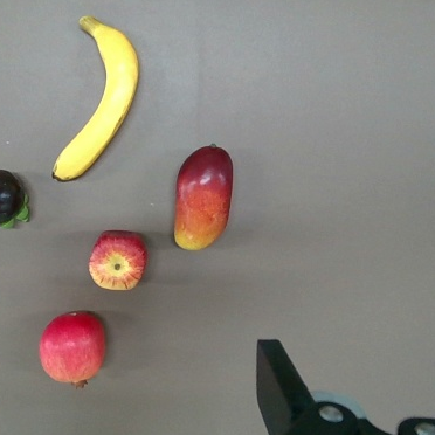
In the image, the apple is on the left.
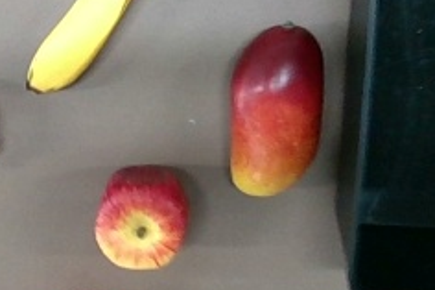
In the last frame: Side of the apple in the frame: left.
